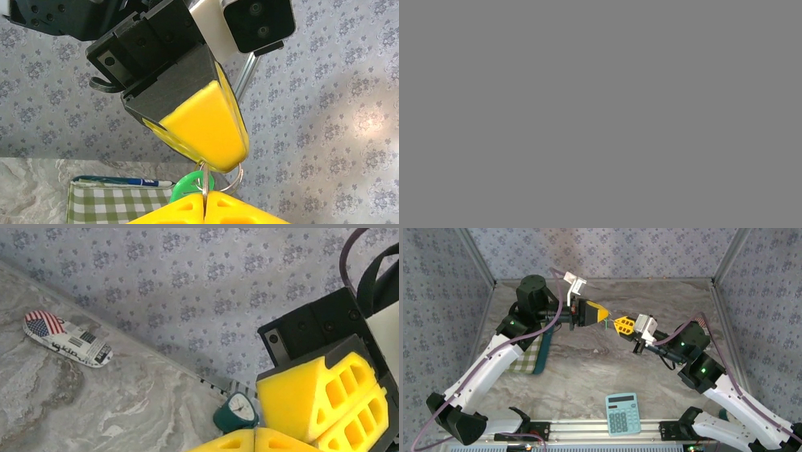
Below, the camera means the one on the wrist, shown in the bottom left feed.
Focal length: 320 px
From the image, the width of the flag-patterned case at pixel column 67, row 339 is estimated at 61 millimetres.
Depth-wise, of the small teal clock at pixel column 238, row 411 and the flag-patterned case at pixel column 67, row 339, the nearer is the flag-patterned case.
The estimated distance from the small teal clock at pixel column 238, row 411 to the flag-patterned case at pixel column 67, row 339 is 363 millimetres.
